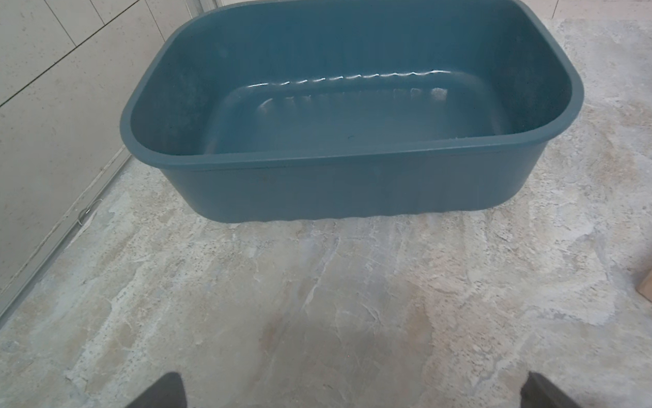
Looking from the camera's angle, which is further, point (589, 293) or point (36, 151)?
point (36, 151)

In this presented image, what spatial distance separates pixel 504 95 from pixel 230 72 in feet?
0.72

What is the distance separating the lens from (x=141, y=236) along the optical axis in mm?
223

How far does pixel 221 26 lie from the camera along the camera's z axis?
0.893 feet

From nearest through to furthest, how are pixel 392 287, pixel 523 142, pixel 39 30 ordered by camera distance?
pixel 523 142 < pixel 392 287 < pixel 39 30

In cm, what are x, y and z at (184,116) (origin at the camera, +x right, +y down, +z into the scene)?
(-9.8, -5.8, 25.1)

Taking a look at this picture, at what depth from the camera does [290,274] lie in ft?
0.63

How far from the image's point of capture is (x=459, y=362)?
0.527 feet

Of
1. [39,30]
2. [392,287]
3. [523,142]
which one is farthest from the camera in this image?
[39,30]

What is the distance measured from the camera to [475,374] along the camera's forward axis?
0.514 feet

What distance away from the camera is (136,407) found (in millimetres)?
85

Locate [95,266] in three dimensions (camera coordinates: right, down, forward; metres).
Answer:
(-0.130, 0.032, 0.215)

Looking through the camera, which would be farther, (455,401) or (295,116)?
(295,116)

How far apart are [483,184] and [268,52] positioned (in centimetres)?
20.2

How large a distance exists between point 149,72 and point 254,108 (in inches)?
3.53

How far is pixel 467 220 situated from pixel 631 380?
0.324 ft

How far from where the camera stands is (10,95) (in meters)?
0.26

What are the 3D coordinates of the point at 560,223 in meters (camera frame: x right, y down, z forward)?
(0.138, 0.011, 0.192)

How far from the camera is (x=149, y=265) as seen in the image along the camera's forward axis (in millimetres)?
210

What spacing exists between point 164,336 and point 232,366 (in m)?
0.04

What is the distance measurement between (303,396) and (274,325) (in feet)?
0.11

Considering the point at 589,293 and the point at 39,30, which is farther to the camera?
the point at 39,30

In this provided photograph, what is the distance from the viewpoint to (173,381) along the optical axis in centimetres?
9.7
